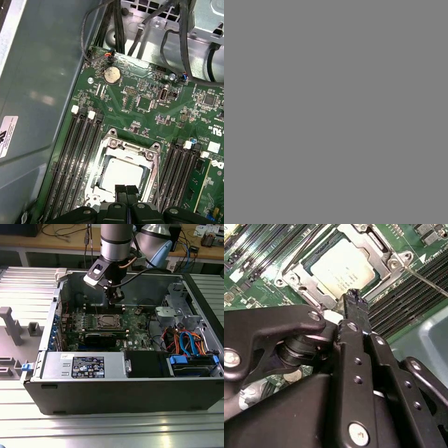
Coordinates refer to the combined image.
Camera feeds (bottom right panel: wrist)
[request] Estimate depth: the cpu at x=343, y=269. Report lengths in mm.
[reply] 203
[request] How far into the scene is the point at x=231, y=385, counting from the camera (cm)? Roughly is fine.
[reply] 7
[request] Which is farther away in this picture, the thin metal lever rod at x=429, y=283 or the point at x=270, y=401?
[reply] thin metal lever rod at x=429, y=283
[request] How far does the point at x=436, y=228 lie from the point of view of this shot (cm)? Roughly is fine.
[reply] 19
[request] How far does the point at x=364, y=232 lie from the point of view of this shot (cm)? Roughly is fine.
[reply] 19
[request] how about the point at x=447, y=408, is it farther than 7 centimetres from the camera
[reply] Yes.
